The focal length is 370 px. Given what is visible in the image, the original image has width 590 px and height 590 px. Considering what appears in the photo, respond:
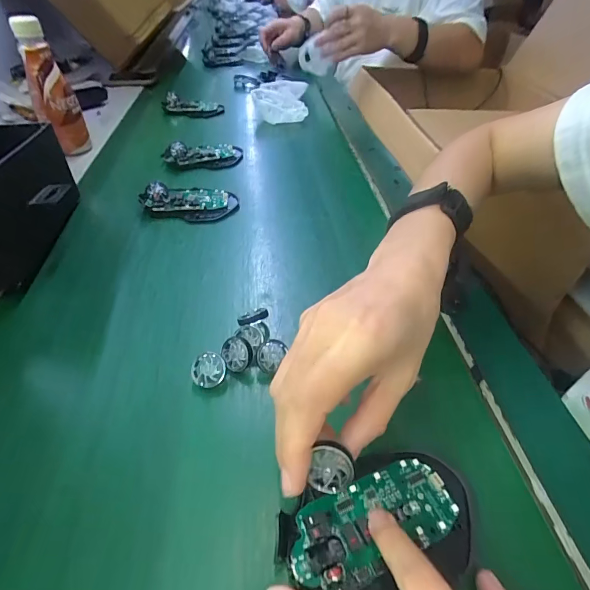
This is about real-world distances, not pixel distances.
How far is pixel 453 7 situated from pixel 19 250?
1154mm

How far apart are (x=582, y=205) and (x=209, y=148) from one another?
0.489 m

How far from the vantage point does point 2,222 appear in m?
0.379

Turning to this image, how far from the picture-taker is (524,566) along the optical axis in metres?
0.271

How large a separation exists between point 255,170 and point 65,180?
24.9cm

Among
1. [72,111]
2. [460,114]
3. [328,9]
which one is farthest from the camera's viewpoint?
[328,9]

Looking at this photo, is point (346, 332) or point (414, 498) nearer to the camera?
point (346, 332)

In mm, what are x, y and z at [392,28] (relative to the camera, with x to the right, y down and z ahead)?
(237, -645, 894)

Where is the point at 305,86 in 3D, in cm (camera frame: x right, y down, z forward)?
(2.4, -45.8, 81.2)

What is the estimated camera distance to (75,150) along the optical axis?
1.915 ft

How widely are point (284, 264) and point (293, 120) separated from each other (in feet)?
1.432

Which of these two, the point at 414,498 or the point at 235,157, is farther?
the point at 235,157

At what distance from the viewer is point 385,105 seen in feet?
3.025

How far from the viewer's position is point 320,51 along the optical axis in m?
0.834

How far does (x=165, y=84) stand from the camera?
970mm

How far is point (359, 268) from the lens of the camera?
0.383 m

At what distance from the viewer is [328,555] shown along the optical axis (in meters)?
0.203

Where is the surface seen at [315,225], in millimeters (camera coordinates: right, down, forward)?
(25, -82, 440)

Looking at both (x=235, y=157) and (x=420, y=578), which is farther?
(x=235, y=157)

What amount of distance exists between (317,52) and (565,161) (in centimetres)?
73.8

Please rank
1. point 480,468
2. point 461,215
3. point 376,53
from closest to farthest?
point 461,215 < point 480,468 < point 376,53

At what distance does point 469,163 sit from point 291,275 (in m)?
0.192

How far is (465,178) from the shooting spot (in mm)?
336
